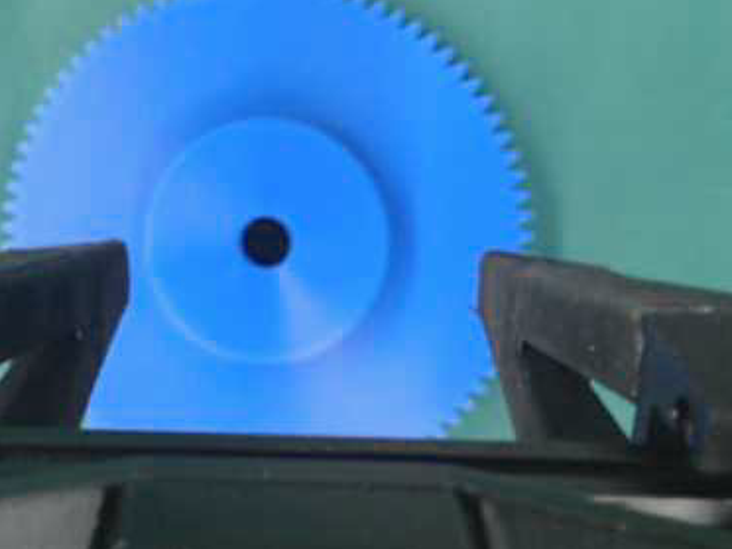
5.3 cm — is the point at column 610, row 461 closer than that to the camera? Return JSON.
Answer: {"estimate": false}
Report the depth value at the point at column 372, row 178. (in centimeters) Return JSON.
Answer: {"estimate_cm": 28.8}
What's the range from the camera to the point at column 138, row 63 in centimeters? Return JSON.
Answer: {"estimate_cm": 28.4}
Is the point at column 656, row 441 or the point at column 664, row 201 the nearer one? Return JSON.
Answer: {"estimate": "point at column 656, row 441"}
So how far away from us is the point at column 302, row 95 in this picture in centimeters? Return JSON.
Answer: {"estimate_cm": 28.5}
